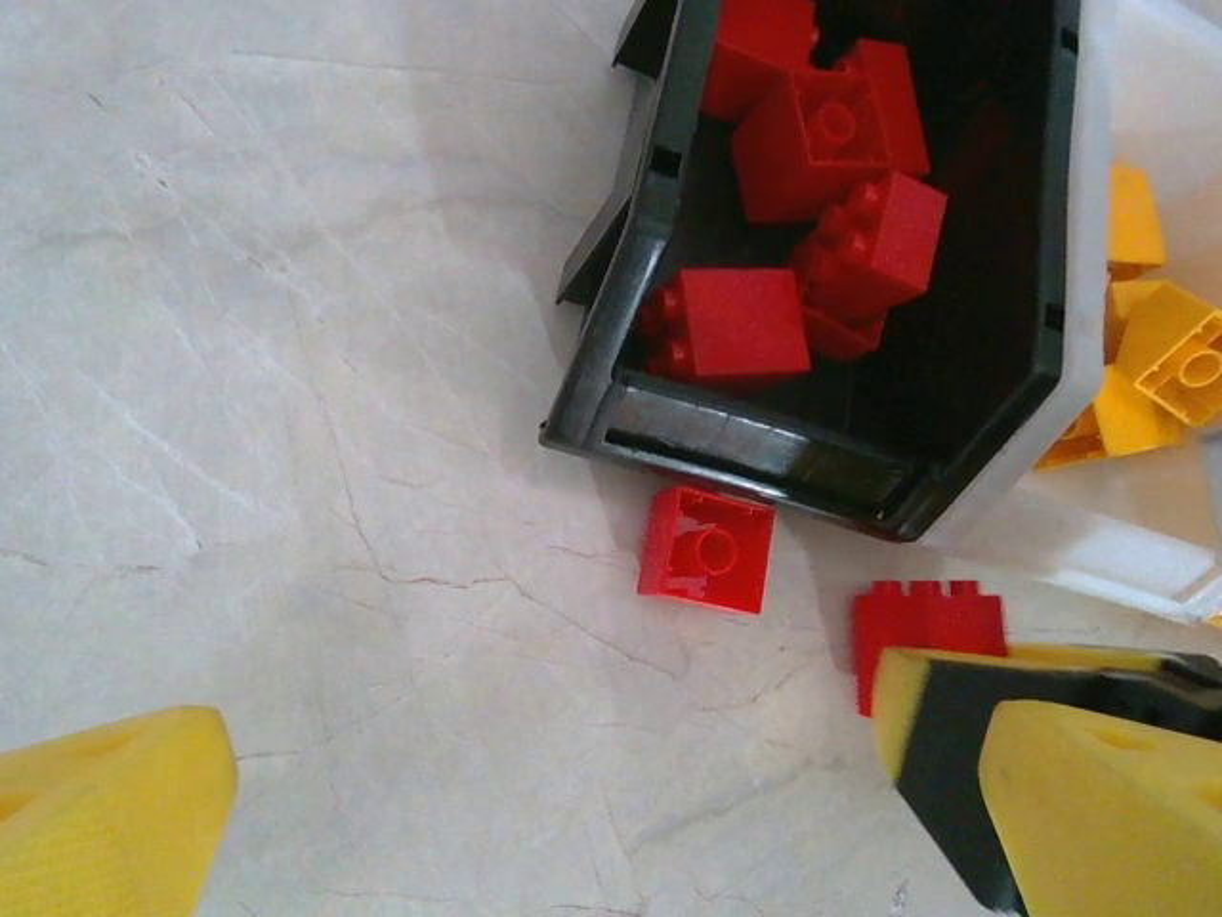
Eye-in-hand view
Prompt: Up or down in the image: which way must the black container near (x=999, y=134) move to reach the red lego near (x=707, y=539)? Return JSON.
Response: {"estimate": "down"}

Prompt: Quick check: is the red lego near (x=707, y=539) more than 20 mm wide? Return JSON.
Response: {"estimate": true}

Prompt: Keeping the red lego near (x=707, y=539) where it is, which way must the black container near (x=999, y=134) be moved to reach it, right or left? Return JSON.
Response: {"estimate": "left"}

